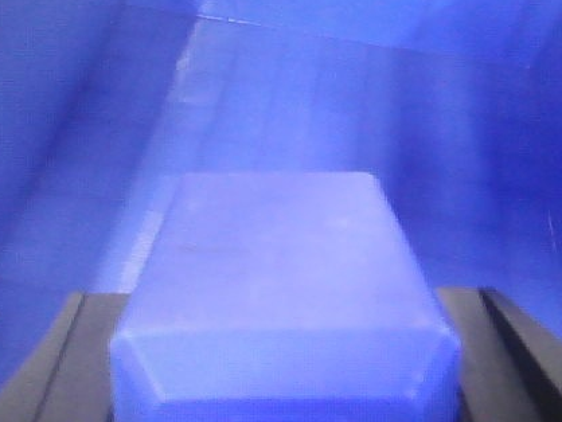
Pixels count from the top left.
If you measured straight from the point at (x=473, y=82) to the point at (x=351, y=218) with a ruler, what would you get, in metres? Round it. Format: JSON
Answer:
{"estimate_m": 0.41}
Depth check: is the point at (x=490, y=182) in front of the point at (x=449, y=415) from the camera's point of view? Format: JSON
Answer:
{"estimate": false}
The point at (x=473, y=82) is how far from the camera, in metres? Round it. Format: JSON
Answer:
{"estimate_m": 0.48}
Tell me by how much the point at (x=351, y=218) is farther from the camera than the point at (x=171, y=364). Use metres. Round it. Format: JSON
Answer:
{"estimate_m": 0.03}
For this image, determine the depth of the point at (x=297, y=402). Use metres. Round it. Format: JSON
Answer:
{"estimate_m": 0.07}
